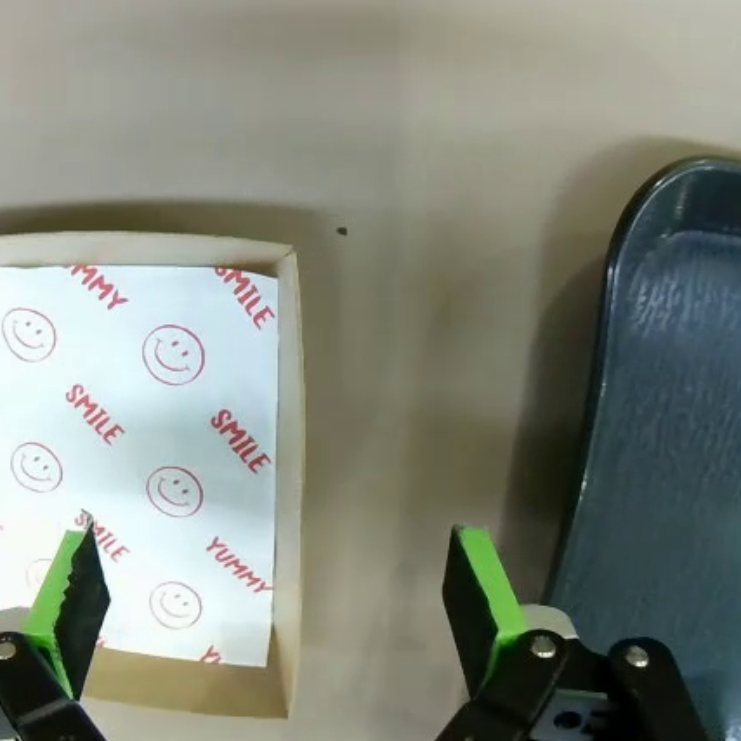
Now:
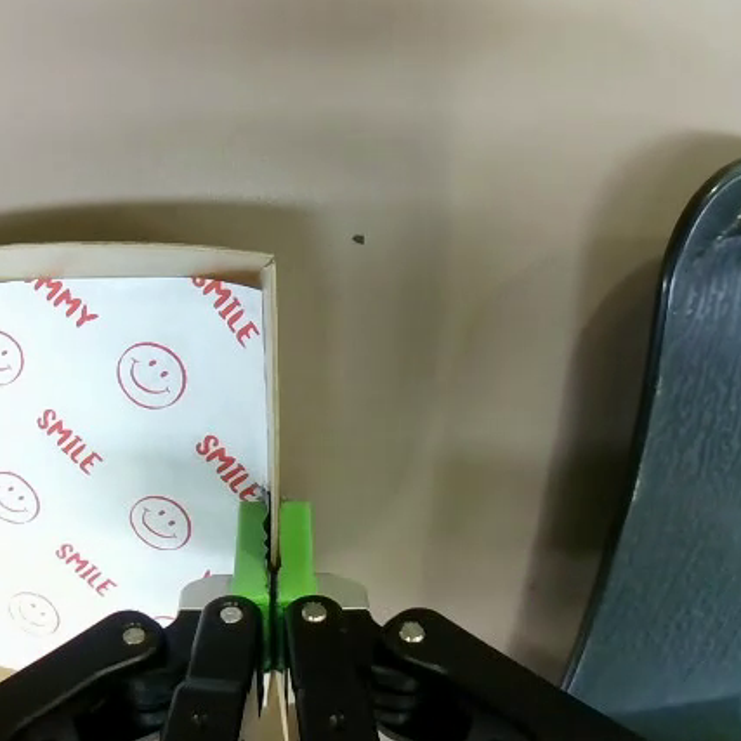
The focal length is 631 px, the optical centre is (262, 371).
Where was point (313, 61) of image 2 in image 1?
[304, 75]
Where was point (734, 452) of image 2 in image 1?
[691, 431]
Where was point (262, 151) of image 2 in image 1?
[259, 153]
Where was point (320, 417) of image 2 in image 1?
[307, 390]
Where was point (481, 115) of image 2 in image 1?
[451, 123]
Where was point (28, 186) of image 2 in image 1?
[52, 180]
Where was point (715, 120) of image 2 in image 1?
[668, 126]
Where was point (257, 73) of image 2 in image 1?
[256, 85]
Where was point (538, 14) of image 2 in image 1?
[504, 34]
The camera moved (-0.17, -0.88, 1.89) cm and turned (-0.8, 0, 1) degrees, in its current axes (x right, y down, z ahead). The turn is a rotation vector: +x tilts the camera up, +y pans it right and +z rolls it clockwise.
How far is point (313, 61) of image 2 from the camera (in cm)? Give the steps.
Same point in image 1: (304, 75)
Lens distortion: too large to triangulate
Depth by eye ≈ 12.6 cm
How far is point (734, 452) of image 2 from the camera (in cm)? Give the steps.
Same point in image 1: (691, 431)
Lens distortion: too large to triangulate
Depth by eye ≈ 13.7 cm
